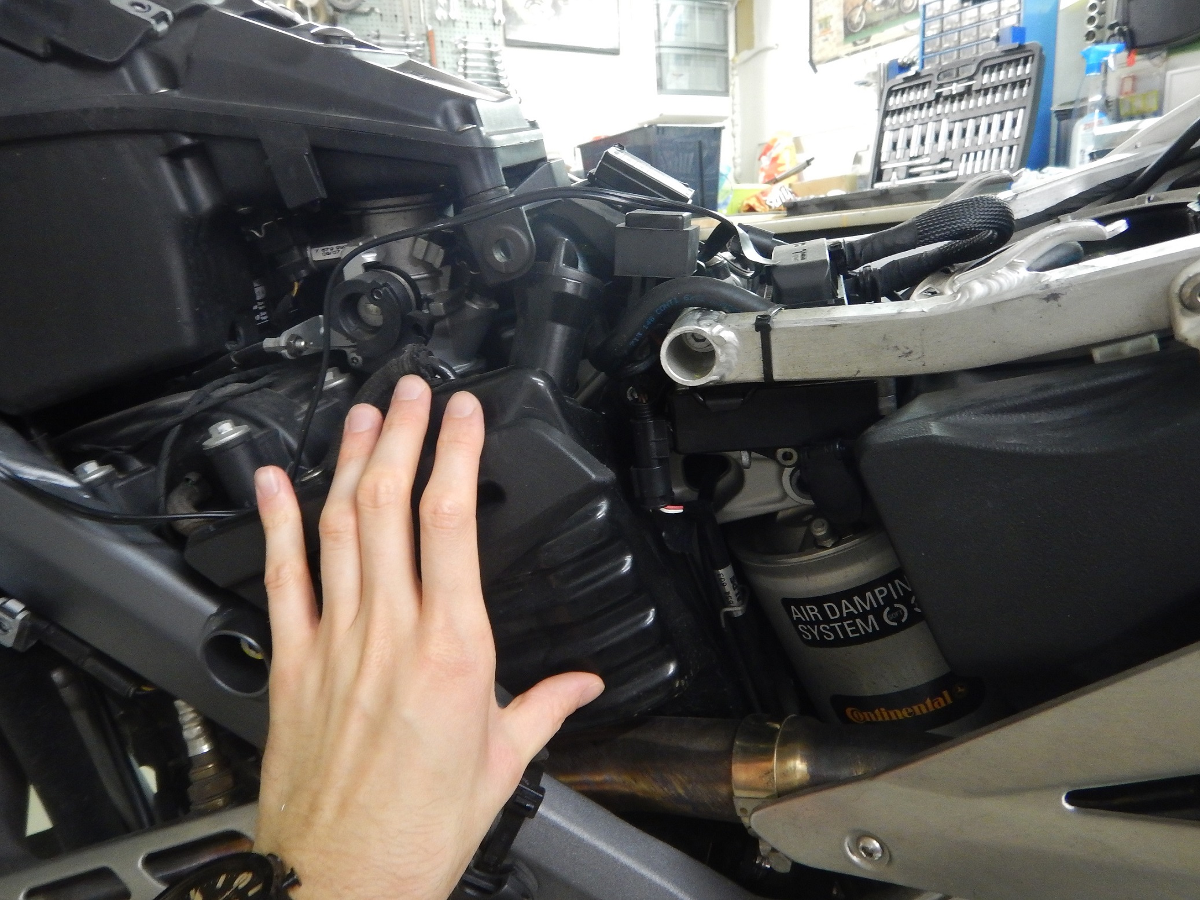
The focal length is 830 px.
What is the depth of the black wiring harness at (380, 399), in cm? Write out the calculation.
Endpoints: (320, 467), (448, 364)
Actual size ≈ 8.5 cm
Size in pixels = √((448 - 320)² + (467 - 364)²) = 164 px
Depth = focal length · actual size / size in pixels = 830 · 8.5 / 164 = 43.0 cm
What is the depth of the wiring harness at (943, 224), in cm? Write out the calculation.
Endpoints: (844, 278), (1013, 214)
Actual size ≈ 9.8 cm
Size in pixels = √((1013 - 844)² + (278 - 214)²) = 181 px
Depth = focal length · actual size / size in pixels = 830 · 9.8 / 181 = 44.9 cm
